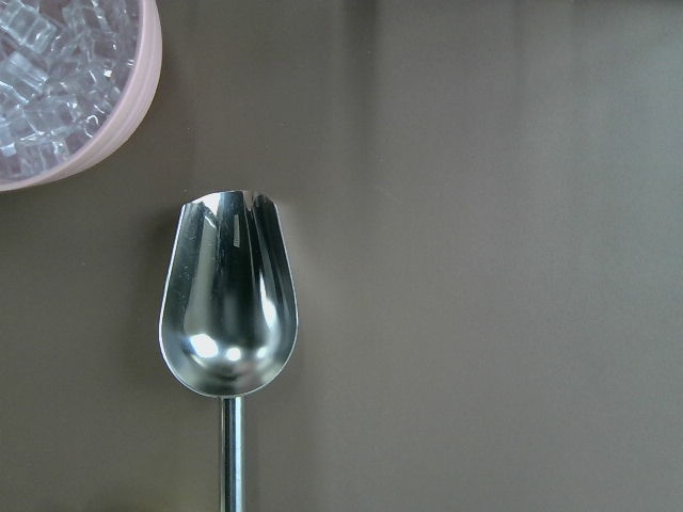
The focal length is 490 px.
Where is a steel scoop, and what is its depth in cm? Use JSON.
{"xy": [228, 308], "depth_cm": 36.0}
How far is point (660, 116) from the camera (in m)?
0.364
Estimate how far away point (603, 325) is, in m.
0.373
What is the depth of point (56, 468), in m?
0.397
